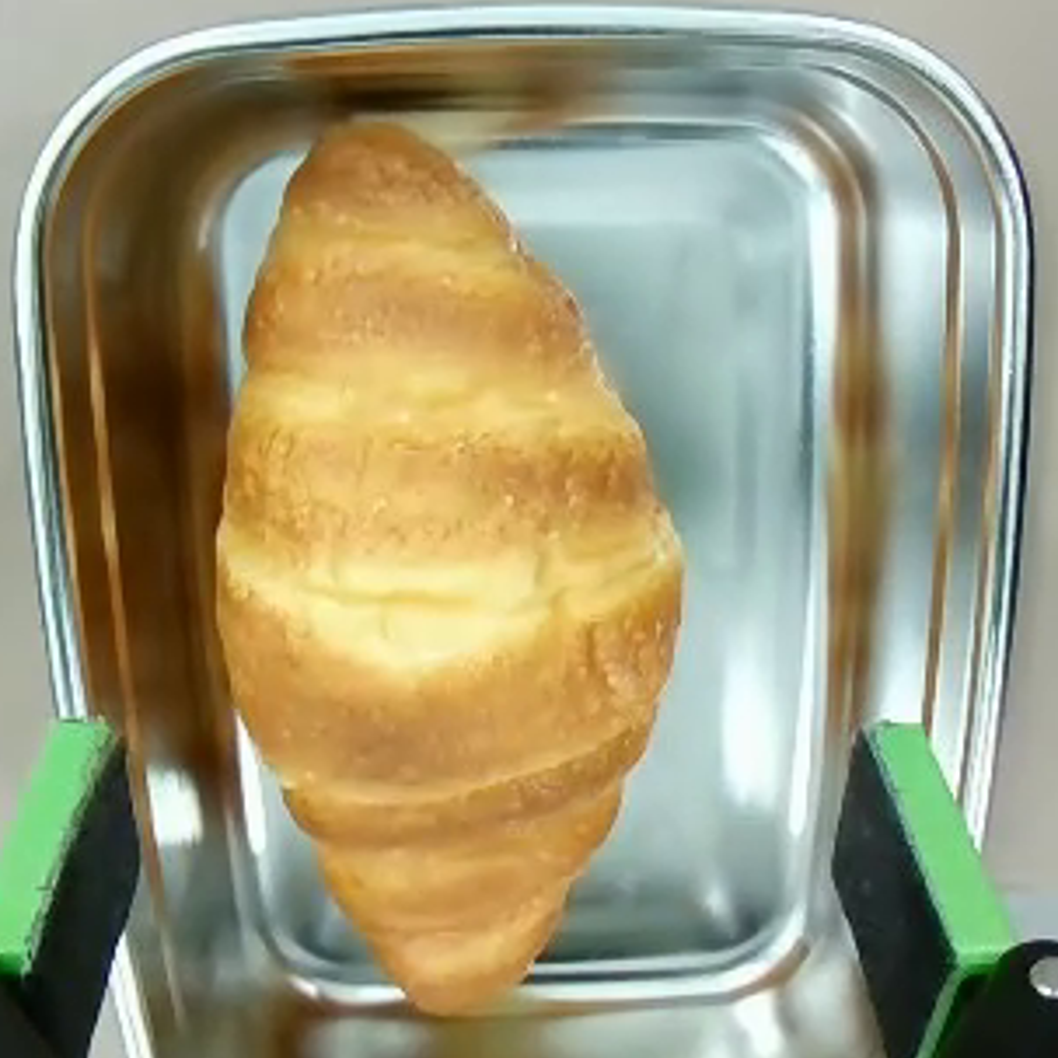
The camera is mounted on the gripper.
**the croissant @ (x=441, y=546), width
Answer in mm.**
I'd put it at 66 millimetres.

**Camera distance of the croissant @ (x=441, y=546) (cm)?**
The croissant @ (x=441, y=546) sits about 16.2 centimetres away.

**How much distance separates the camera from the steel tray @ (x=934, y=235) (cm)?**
Roughly 16.8 centimetres.

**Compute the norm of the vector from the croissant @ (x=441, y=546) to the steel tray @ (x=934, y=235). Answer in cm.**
Looks like 8.0 centimetres.

